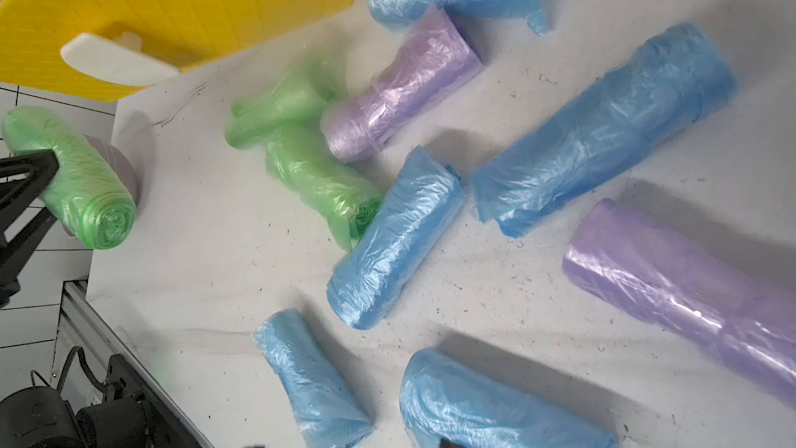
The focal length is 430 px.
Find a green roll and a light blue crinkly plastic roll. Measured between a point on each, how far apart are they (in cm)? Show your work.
Green roll: at (86, 197), depth ≈ 27.2 cm
Light blue crinkly plastic roll: at (332, 421), depth ≈ 27.3 cm
Difference across the image ≈ 20.2 cm
Depth difference = 27.3 − 27.2 = 0.1 cm
Total distance = √(difference across the image² + depth difference²) = √(20.2² + 0.1²) = 20.2 cm
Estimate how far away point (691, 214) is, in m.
0.19
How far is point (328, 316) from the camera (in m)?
0.33
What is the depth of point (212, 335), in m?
0.42
